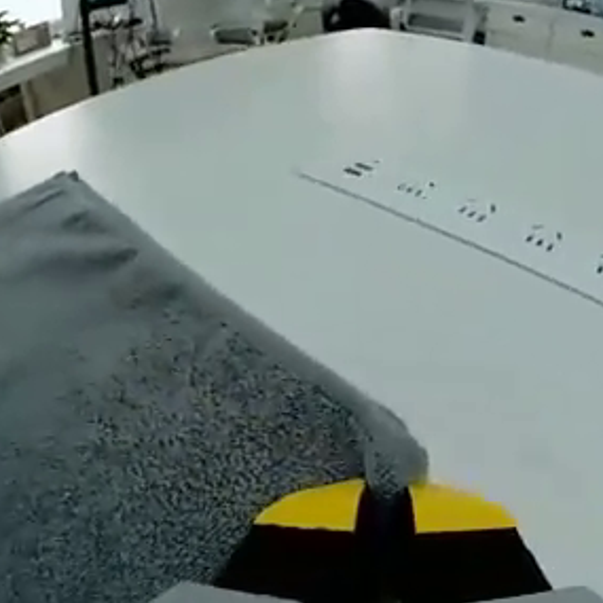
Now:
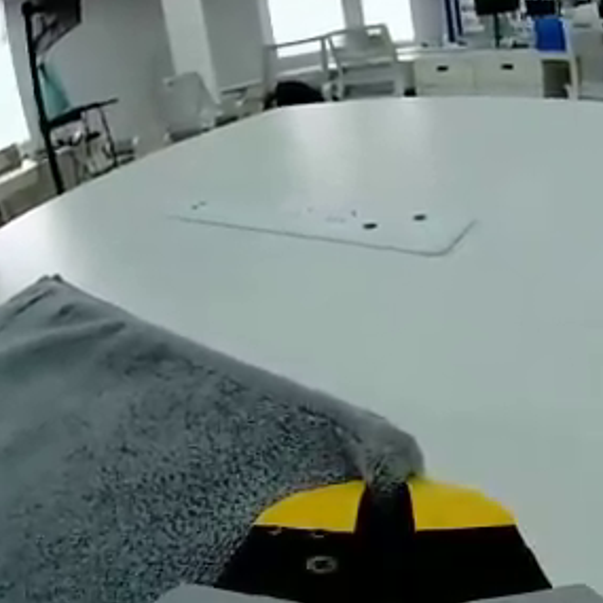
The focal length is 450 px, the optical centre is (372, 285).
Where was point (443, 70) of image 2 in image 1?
[518, 21]
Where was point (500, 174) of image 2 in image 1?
out of view
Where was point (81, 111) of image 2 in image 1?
out of view
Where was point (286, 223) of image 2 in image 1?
[544, 257]
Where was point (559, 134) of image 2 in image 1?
out of view
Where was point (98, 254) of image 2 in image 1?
[210, 229]
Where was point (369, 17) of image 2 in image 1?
out of view
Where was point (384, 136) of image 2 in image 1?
[559, 116]
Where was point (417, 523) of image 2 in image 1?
on the gripper
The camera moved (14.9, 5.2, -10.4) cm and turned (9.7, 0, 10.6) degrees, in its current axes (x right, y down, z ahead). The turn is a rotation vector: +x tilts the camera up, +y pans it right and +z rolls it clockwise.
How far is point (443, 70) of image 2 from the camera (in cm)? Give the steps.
In image 1: (518, 21)
Lens distortion: too large to triangulate
Depth ~ 247.4 cm
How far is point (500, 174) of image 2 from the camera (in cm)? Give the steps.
In image 1: out of view, so can't triangulate
Depth ~ 35.5 cm
